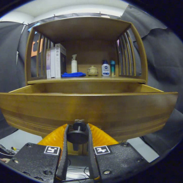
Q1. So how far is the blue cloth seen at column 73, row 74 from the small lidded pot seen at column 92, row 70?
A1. About 6.1 inches.

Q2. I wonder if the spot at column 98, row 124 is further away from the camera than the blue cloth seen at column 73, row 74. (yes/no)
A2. No.

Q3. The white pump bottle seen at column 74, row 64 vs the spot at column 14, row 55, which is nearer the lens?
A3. The white pump bottle seen at column 74, row 64.

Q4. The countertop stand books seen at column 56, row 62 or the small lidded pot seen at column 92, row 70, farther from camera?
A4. The small lidded pot.

